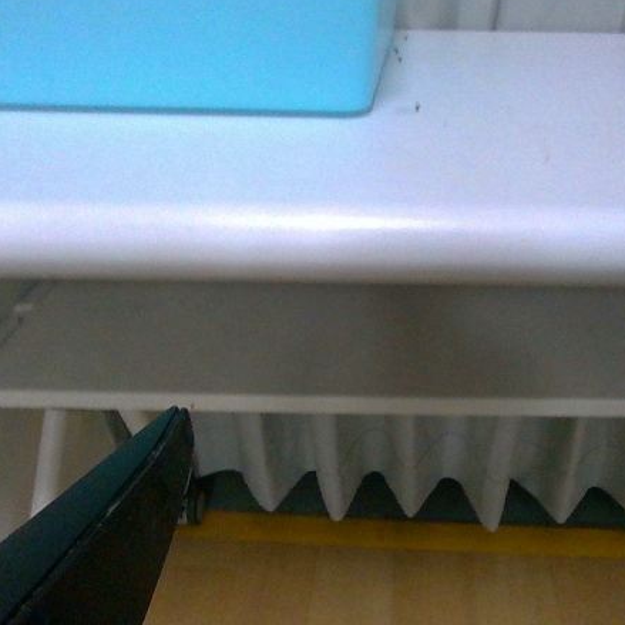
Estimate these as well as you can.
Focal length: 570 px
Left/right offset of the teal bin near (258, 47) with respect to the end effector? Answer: 5.9cm to the left
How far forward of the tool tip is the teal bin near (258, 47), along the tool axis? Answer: 22.5cm
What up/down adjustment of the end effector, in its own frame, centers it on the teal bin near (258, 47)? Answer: 3.4cm up
